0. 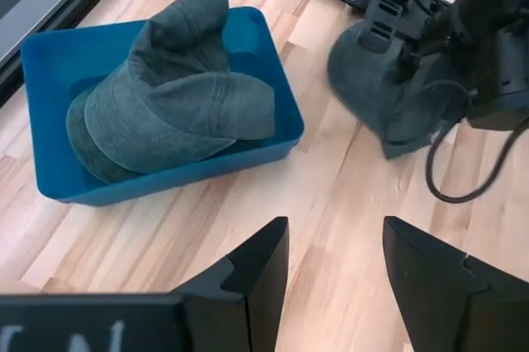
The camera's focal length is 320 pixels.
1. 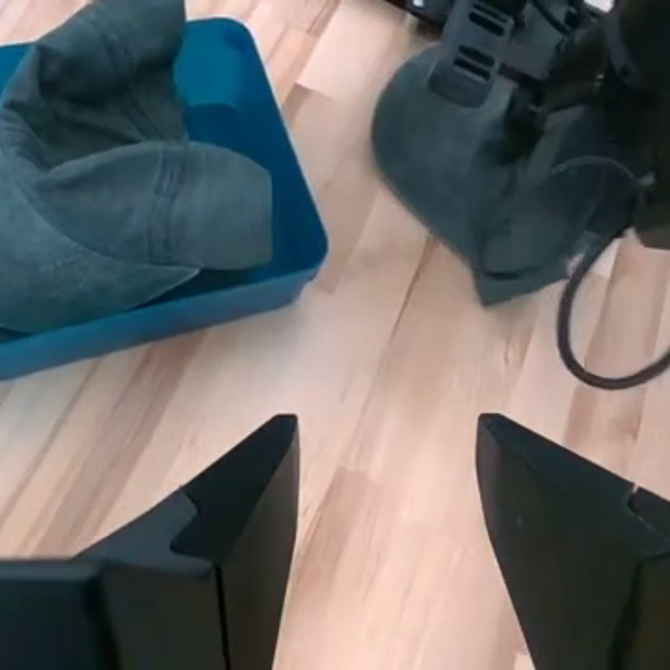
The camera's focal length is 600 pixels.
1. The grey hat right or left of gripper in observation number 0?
left
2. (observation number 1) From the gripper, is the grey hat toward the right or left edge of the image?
left
